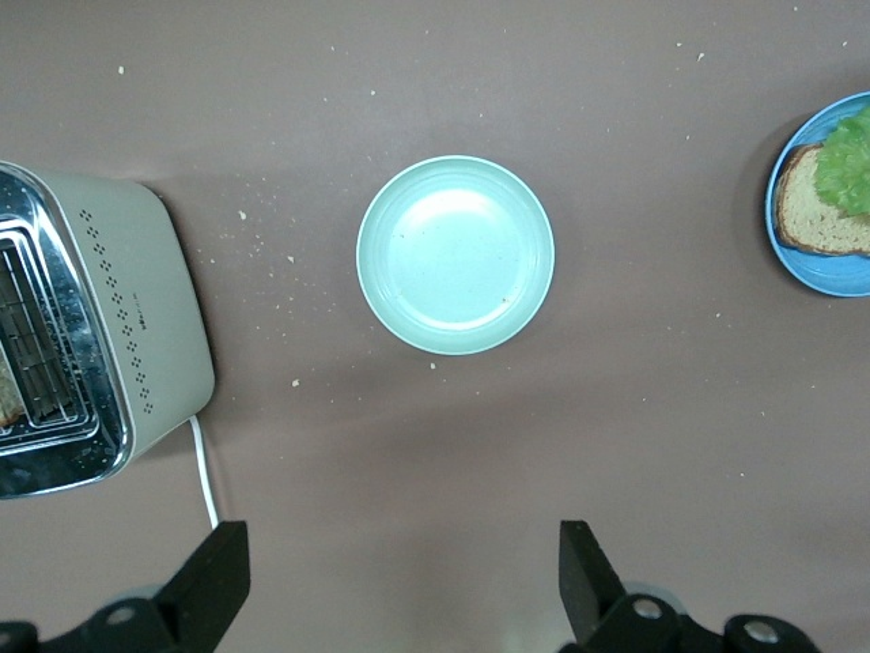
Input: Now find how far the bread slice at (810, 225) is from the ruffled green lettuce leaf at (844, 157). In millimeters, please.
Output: roughly 66 mm
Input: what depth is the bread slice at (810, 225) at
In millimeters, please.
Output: roughly 522 mm
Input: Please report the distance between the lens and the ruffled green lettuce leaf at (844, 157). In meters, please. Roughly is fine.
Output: roughly 0.50 m
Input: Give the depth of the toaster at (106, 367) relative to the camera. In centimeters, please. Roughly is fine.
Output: roughly 39 cm
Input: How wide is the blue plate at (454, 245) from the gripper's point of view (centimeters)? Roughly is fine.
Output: roughly 20 cm
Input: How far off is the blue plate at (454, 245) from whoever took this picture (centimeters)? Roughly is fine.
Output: roughly 54 cm
